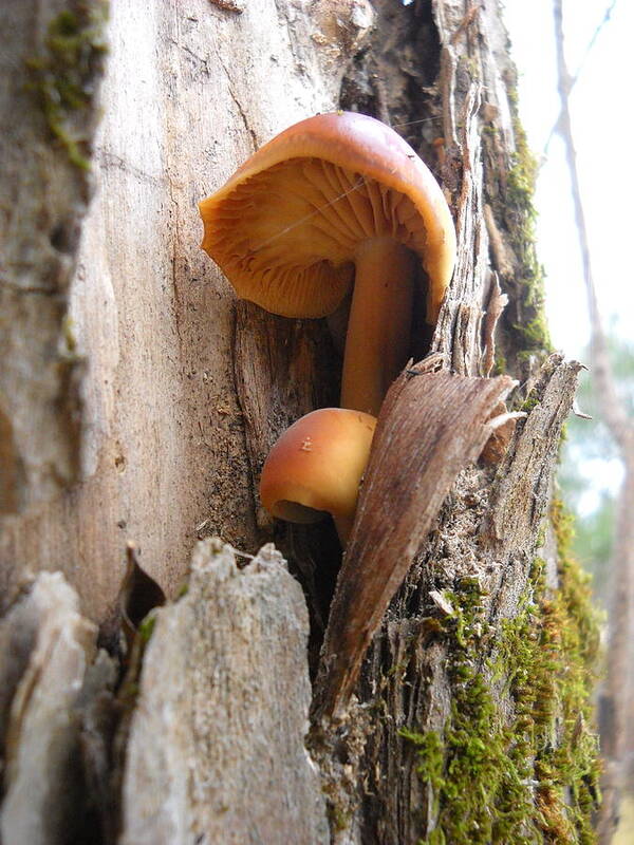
To pick up the mushroom stem at (377, 323), how wide is it across?
11 mm
Does the mushroom at (337, 239) measure wider than 84 mm across?
a. Yes
b. No
b. No
What is the real-world size of the wood splinter at (402, 505) at its longest?
a. 103 mm
b. 53 mm
c. 198 mm
b. 53 mm
Is the wood splinter at (402, 505) or is the mushroom at (337, 239) the farther one from the camera?
a. the wood splinter
b. the mushroom
b. the mushroom
